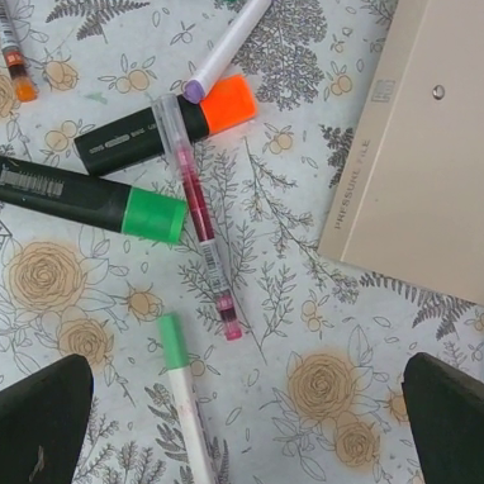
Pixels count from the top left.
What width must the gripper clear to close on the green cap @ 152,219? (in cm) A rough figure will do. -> Roughly 3 cm.
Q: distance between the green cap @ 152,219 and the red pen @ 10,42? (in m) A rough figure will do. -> Roughly 0.13 m.
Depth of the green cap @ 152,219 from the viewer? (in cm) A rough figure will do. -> Roughly 30 cm.
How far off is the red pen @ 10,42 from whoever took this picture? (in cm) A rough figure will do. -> Roughly 30 cm.
